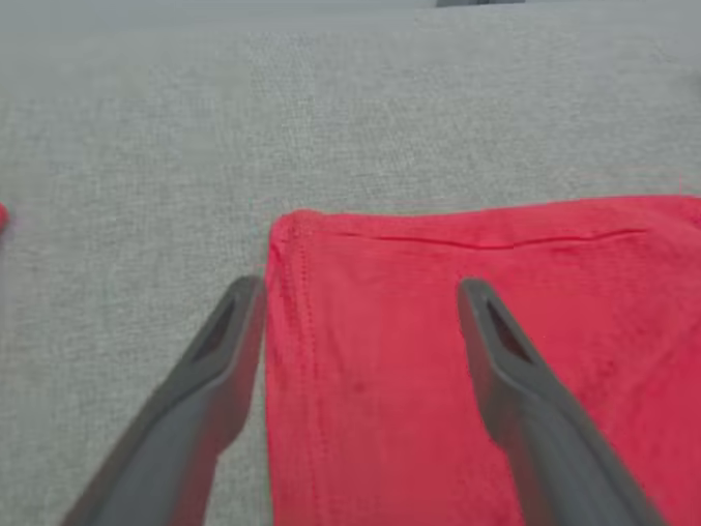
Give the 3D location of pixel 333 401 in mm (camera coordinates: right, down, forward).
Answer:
(-5, 43, 159)

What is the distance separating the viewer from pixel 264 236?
19.3 centimetres

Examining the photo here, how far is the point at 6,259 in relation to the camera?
0.186m

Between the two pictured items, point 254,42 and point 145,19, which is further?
point 145,19

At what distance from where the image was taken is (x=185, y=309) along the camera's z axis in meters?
0.177

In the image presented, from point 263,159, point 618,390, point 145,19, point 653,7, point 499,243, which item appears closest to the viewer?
point 618,390

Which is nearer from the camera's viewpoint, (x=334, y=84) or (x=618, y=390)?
(x=618, y=390)

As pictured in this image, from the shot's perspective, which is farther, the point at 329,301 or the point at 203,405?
the point at 329,301

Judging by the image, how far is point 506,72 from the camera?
0.828 ft

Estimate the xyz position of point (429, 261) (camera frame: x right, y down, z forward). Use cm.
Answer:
(2.8, 0.0, 18.2)

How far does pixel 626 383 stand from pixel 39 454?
7.05 inches

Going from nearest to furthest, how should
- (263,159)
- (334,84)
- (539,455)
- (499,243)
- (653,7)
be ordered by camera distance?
(539,455) < (499,243) < (263,159) < (334,84) < (653,7)

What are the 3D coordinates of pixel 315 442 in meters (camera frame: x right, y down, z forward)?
(-0.010, 0.054, 0.152)

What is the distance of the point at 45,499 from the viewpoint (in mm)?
146

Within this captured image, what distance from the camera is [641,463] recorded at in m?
0.147

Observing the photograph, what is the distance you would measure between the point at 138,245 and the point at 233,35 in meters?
0.141

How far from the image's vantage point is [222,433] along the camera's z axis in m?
0.080

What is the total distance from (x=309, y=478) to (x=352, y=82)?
180mm

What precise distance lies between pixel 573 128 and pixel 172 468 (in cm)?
22.3

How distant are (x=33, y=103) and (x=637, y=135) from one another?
0.916 ft

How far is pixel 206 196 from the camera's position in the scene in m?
0.203

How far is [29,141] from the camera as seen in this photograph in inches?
8.72

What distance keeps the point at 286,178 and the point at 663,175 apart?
0.533 feet
